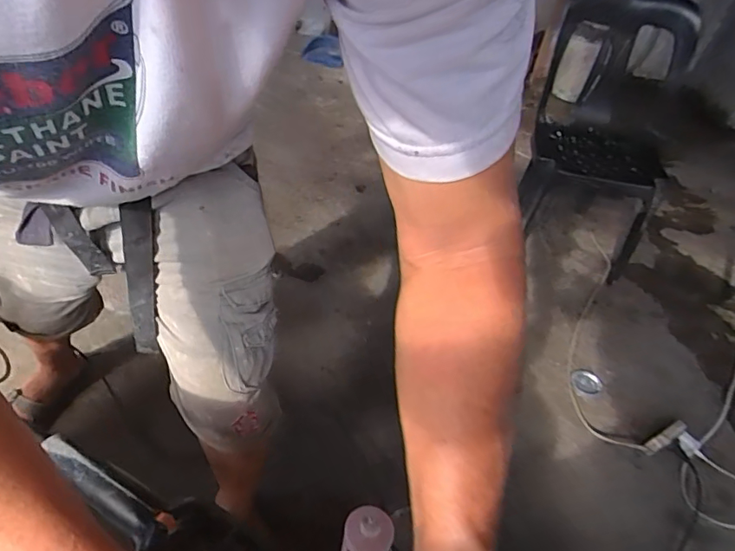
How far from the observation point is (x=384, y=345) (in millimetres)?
1260

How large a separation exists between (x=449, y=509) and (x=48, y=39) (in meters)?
0.311

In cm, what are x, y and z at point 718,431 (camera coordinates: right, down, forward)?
(88.4, 39.5, 125.0)

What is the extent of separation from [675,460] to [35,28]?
140.1 cm

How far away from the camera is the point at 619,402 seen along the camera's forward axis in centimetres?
124.5

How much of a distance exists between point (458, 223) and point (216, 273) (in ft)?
1.074

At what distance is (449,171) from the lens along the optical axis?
0.265 metres

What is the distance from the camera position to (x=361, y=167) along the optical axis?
192.7 centimetres

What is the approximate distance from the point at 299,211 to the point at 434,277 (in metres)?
1.411

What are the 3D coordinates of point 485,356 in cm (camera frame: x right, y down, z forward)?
(7.1, 4.9, 29.6)

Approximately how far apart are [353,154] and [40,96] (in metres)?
1.764

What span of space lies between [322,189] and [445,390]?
1.604 meters

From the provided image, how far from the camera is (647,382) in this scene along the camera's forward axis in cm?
135.0

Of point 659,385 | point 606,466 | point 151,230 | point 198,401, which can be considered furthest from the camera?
point 659,385

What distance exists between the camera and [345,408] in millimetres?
1154

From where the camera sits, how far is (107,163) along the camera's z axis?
0.360 metres

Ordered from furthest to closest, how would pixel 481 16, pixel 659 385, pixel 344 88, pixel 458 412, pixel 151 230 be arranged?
pixel 344 88 → pixel 659 385 → pixel 151 230 → pixel 458 412 → pixel 481 16

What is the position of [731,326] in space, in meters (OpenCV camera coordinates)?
(1.142, 0.160, 1.567)

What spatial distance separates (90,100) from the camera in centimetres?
29.1

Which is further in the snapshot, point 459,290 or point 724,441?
point 724,441

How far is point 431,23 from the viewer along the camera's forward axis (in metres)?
0.220

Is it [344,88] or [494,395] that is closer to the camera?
[494,395]

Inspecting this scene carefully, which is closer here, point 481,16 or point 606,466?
point 481,16
